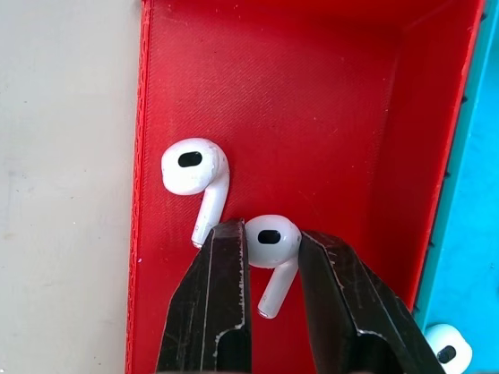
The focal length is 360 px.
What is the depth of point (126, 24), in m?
0.096
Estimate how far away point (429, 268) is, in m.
0.100
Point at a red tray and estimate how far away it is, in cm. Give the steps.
Position in the image: (328, 98)
Edges: (133, 206), (431, 219)
Size in pixels = √((431 − 133)² + (219 − 206)²) = 298 px
Actual size ≈ 8.5 cm
Distance = focal length × actual size / size in pixels = 360 × 8.5 / 298 = 10.3 cm
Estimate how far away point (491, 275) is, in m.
0.124
